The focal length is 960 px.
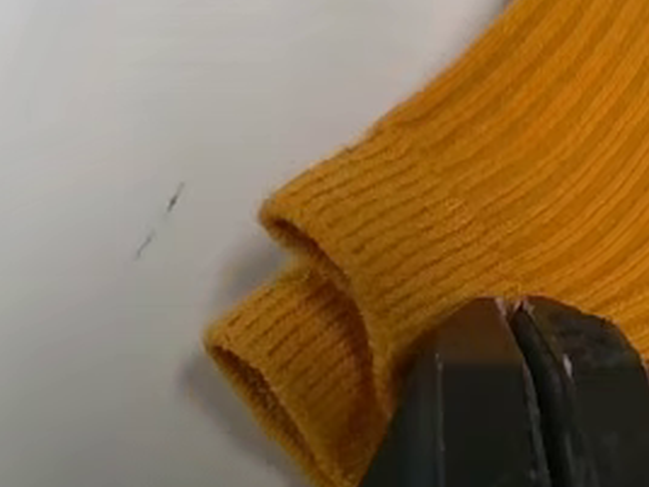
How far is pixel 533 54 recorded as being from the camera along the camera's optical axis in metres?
0.11

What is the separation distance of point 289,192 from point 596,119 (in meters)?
0.04

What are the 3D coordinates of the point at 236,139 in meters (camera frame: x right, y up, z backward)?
(-0.012, 0.014, -0.130)

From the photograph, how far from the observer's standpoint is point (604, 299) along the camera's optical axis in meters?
0.11

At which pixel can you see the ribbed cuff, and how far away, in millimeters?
[621, 141], 114 millimeters

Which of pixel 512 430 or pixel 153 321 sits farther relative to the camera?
pixel 153 321

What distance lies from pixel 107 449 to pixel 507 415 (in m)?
0.06

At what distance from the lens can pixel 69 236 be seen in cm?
12.2

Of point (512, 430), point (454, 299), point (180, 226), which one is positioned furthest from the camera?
point (180, 226)

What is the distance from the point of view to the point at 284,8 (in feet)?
0.46

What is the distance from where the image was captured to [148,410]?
11.2 centimetres

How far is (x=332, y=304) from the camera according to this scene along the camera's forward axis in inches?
3.94

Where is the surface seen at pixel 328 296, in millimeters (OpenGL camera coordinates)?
(1, -5, -100)

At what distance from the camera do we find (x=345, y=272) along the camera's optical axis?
0.10 metres

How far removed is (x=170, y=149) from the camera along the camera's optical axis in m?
0.13

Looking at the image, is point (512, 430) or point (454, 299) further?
point (454, 299)

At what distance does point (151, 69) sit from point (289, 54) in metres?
0.02

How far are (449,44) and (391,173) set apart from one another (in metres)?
0.04
